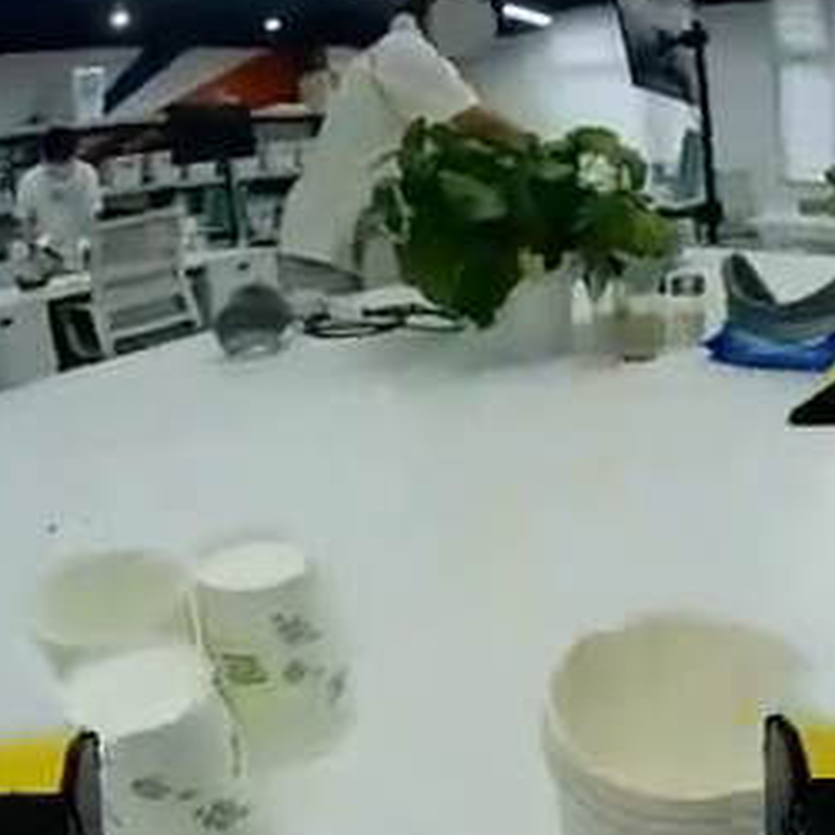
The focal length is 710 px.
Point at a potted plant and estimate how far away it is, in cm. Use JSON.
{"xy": [489, 222], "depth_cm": 76.0}
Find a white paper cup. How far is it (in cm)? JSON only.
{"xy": [111, 602], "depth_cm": 25.3}
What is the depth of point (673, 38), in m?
2.083
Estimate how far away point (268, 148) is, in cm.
544.8
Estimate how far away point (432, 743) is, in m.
0.277
